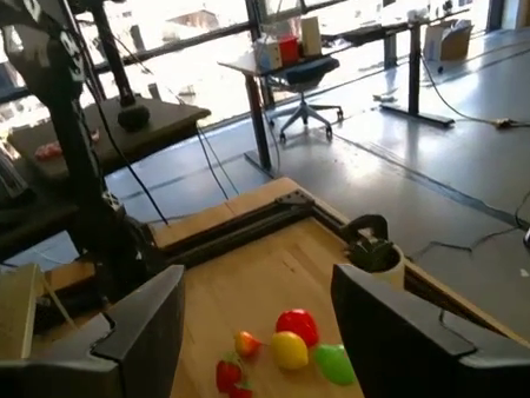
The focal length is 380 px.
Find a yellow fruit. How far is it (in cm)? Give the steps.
Position in the image: (287, 346)
Endpoints: (289, 332), (289, 369)
Size in the image = 369 - 332 = 37 px
True size ≈ 4.3 cm
Depth = focal length * true size / size in the image = 380 * 4.3 / 37 = 44.2 cm
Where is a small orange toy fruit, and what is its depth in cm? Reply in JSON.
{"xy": [246, 342], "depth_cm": 50.4}
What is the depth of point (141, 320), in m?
0.070
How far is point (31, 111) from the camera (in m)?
3.189
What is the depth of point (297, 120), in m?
3.550
